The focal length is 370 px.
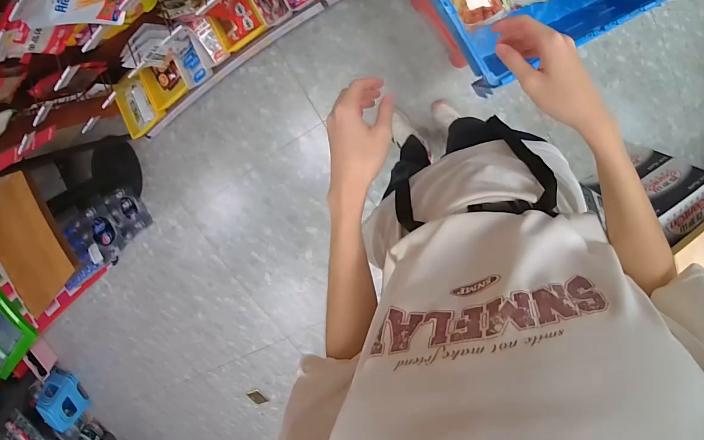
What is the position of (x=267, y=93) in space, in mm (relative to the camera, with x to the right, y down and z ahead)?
(-356, -496, 1406)

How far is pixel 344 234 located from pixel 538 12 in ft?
2.825

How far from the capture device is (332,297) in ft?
1.494

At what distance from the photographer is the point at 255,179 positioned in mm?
1564

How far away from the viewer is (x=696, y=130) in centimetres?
118.6

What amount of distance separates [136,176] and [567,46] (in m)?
1.832

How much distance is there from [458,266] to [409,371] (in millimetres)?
112

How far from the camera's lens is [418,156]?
1258 millimetres

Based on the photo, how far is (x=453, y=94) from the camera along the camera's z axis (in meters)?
1.317

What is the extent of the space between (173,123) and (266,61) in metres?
0.514

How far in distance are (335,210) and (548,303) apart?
267mm

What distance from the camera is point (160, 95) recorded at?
1.235 metres

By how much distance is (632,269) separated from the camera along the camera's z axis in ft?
1.003

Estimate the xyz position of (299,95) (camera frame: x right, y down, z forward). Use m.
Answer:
(-0.222, -0.486, 1.406)

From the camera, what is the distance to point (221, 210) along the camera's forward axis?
5.288 ft

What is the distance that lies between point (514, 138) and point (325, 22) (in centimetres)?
102.2

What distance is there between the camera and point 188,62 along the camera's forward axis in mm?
1173

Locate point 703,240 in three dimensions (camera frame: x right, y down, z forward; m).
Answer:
(1.013, 0.087, 0.714)
